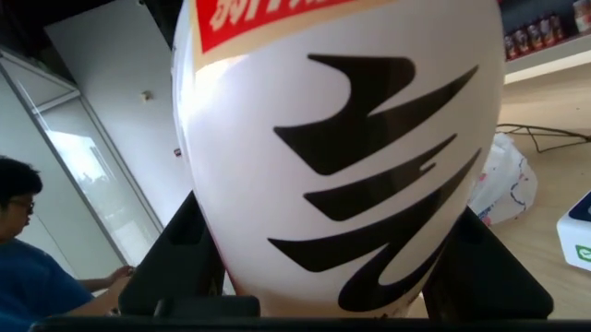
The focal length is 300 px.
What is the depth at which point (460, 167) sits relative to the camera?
6.1 cm

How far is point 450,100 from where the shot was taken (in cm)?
5.4

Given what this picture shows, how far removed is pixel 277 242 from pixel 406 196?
0.028 m

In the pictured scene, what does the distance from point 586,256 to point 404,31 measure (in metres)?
0.420

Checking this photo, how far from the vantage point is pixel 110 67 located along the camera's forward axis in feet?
11.969

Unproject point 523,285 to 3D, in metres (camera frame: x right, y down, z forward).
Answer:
(0.053, 0.028, 0.070)

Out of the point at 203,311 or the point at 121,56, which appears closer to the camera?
the point at 203,311

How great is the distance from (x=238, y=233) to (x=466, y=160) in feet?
0.167

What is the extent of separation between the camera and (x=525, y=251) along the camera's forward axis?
0.390 metres

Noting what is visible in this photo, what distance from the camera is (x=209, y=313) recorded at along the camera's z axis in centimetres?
6.2

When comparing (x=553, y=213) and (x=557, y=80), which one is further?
(x=557, y=80)

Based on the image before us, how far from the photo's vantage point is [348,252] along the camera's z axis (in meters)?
0.065

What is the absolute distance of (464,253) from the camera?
3.06 inches

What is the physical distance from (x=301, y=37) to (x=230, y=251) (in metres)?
0.052

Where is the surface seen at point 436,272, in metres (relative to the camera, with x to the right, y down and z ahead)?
(0.040, 0.029, 0.083)

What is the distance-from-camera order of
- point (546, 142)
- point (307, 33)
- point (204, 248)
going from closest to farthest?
point (307, 33) < point (204, 248) < point (546, 142)

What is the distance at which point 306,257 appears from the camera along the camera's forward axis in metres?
0.066

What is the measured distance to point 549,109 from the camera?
67.3cm

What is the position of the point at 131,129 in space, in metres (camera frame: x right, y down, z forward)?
(-1.995, -0.457, 3.703)

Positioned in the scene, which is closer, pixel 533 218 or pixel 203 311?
pixel 203 311

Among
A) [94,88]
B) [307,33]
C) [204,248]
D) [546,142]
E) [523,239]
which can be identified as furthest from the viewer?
[94,88]

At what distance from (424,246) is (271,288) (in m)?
0.038
